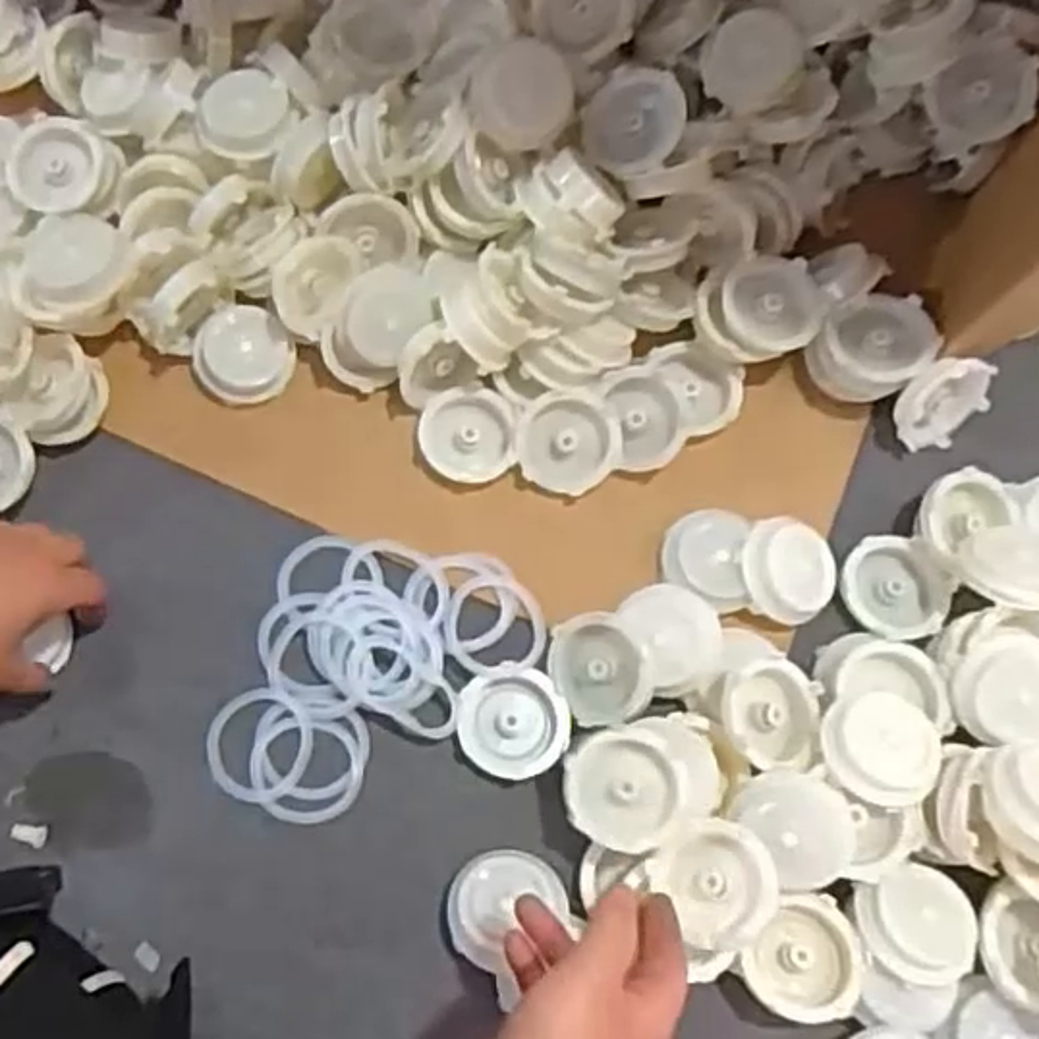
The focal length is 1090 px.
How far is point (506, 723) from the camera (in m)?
0.571
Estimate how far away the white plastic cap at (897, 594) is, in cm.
60.1
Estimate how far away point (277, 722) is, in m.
0.571
